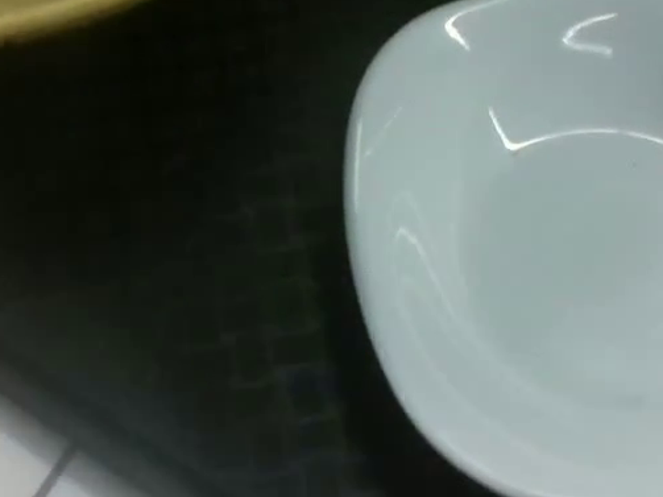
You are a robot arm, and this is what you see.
Prompt: Looking at this photo, what's the depth of the surface at [585, 227]? [centimeters]
Response: 28.2 centimeters

Prompt: Give me the range from the camera to the surface at [9, 298]. [centimeters]
Response: 28.5 centimeters

Prompt: Estimate the distance between the camera and the surface at [191, 331]. [centimeters]
Response: 28.2 centimeters

Prompt: how far is the surface at [278, 411] from the surface at [191, 331] in real life
[centimeters]
Response: 2.8 centimeters

Prompt: Tell me the distance between the surface at [322, 273] and the surface at [9, 298]. [centimeters]
Response: 7.4 centimeters

Prompt: Tell me the distance from the camera to the surface at [322, 273]. [centimeters]
Response: 28.7 centimeters

